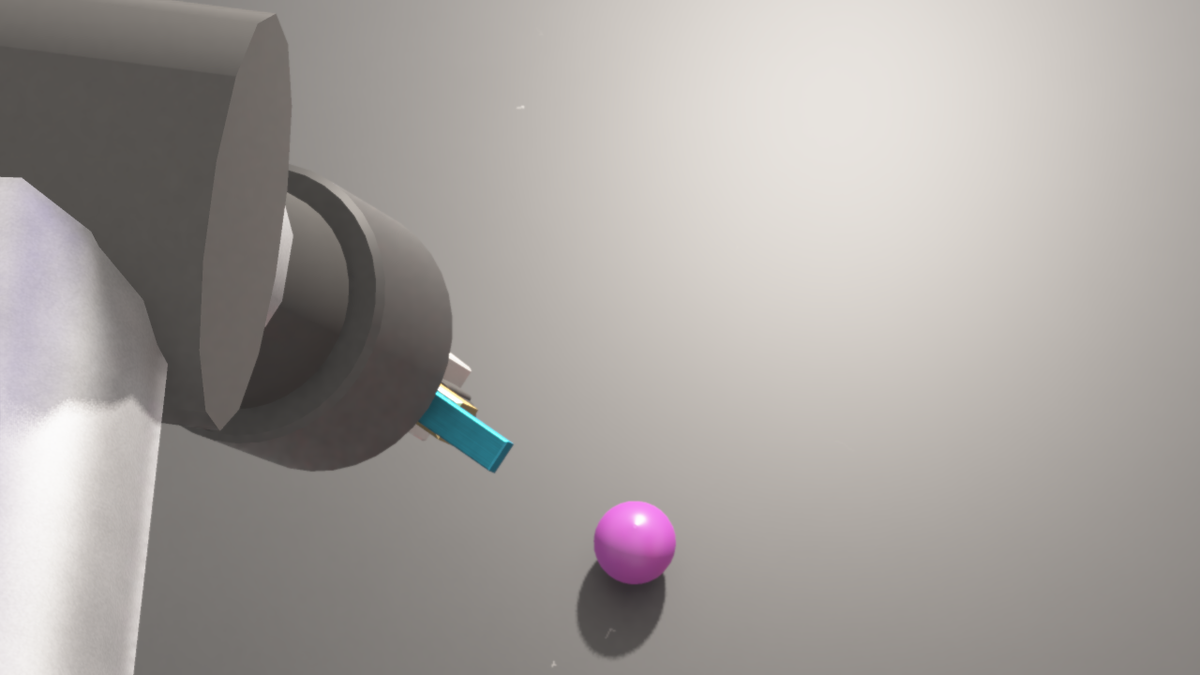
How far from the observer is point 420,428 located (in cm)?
95.9

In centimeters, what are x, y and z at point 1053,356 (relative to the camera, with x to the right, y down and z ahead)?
(16.3, 0.7, 112.5)

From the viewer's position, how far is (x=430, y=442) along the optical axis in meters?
1.109

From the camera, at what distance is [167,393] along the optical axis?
71.7 centimetres

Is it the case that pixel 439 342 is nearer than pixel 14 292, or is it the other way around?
pixel 14 292

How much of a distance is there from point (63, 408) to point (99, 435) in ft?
0.034

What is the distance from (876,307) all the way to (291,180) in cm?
32.7

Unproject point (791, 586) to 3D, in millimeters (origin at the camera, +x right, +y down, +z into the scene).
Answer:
(67, 86, 1084)

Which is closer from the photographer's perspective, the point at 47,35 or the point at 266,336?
the point at 47,35

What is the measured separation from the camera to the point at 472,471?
1104 mm

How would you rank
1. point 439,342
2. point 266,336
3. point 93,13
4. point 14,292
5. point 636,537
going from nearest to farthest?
point 14,292 → point 93,13 → point 266,336 → point 439,342 → point 636,537

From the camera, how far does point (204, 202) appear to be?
693 mm

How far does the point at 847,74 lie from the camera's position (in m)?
1.179

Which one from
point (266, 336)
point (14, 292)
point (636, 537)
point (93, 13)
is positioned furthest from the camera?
point (636, 537)

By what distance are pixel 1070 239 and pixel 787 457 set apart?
138 millimetres

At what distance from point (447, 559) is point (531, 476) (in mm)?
43

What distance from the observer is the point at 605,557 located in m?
1.067

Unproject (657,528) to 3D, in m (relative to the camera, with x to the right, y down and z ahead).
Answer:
(0.020, 0.065, 1.066)

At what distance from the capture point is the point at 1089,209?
1153 millimetres

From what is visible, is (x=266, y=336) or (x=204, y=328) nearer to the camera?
(x=204, y=328)

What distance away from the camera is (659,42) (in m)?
1.185

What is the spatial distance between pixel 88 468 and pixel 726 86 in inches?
21.84

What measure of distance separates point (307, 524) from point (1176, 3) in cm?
38.8
